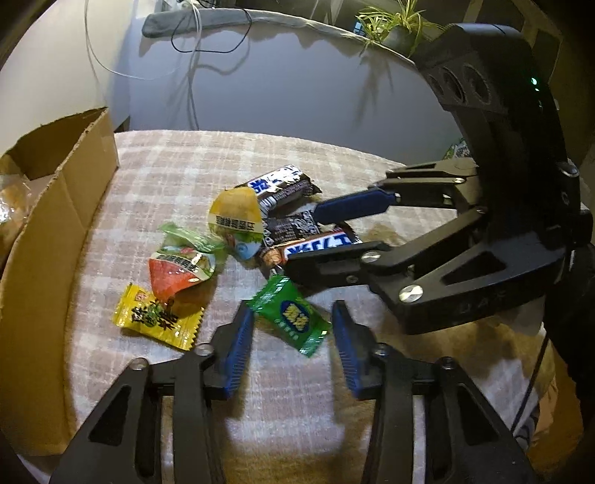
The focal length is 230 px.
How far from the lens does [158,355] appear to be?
0.313ft

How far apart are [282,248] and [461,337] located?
16.9 centimetres

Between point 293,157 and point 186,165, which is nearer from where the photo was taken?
point 186,165

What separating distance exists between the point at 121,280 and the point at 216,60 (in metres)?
0.60

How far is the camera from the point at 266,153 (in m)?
0.23

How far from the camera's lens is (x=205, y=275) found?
116 mm

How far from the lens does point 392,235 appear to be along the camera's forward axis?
7.91 inches

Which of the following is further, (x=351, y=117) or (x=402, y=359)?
(x=351, y=117)

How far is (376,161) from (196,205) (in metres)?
0.24

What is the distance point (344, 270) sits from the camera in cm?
10.0

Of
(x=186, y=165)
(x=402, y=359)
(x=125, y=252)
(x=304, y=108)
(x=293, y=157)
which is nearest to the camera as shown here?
(x=402, y=359)

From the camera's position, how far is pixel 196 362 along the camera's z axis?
0.235 feet

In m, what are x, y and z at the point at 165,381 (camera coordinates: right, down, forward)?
(-0.046, 0.048, 0.063)

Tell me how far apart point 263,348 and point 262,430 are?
0.150ft

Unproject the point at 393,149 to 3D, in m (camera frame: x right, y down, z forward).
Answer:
(0.355, -0.353, 0.712)

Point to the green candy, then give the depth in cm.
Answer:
(291, 314), 11.5 cm

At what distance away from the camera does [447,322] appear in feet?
0.21

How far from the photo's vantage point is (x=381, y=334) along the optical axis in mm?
137
